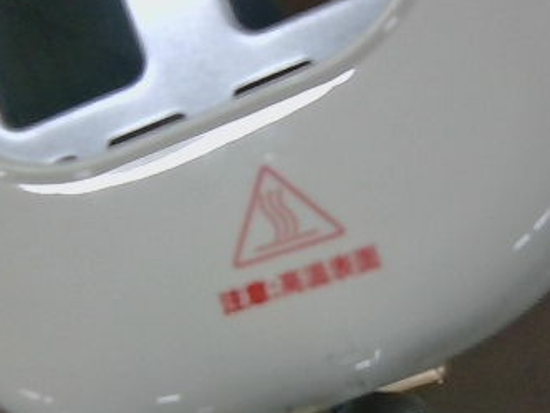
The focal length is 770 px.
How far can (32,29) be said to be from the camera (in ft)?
0.518

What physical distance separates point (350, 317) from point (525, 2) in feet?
0.178

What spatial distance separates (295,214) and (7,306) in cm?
5.0

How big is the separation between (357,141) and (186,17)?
0.114 ft

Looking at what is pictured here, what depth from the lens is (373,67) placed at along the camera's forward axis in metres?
0.117

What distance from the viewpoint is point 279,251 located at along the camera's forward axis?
11.9cm

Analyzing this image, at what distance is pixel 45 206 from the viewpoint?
128 mm

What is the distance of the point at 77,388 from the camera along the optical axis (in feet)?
0.422

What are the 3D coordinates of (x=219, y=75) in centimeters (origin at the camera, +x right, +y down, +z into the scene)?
(-0.9, -2.1, 12.6)

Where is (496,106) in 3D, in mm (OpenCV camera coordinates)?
(33, -15, 114)

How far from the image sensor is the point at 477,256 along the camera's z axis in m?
0.115

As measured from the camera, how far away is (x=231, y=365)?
0.122 metres

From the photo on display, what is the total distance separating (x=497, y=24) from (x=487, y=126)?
0.050ft

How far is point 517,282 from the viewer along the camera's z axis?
0.117m

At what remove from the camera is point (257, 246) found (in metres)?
0.120

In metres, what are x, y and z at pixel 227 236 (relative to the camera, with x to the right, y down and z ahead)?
(-0.007, 0.005, 0.121)

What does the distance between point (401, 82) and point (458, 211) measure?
21 millimetres
